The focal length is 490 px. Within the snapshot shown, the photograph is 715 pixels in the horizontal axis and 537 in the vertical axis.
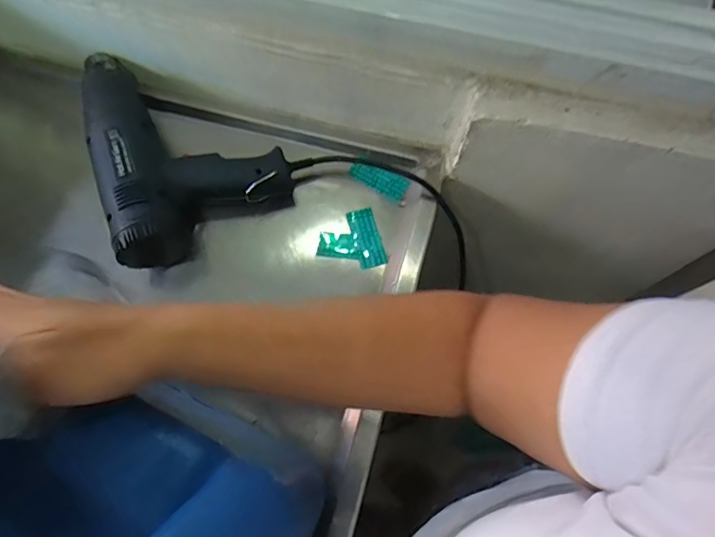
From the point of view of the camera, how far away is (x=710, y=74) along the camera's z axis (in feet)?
1.237

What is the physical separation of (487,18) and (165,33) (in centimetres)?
31.8

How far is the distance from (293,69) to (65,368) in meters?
0.368

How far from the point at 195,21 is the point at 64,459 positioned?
1.304ft

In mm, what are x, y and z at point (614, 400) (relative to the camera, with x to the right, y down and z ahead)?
(109, 56, 207)

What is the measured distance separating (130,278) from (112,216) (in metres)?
0.094

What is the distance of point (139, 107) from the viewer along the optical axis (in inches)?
20.66

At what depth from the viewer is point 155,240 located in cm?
48.2

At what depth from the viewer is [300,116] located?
21.89 inches

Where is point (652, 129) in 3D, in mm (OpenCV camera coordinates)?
(252, -118, 416)

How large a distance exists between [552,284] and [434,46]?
1.284 ft

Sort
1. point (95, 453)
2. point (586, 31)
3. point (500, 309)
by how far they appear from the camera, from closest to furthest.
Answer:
point (95, 453)
point (500, 309)
point (586, 31)

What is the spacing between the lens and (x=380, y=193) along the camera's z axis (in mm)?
542

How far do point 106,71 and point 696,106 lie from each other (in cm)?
56.9

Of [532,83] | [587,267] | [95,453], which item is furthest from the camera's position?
[587,267]

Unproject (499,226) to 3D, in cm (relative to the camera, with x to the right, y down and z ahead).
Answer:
(17.4, -5.1, 59.5)

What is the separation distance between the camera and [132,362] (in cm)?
24.9

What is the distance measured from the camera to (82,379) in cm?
23.6

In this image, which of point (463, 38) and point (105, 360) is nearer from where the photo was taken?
point (105, 360)

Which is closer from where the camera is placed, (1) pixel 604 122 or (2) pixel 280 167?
(1) pixel 604 122

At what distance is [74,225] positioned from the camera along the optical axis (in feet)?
1.792

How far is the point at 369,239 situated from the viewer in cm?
51.4

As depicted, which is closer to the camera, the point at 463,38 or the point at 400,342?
the point at 400,342
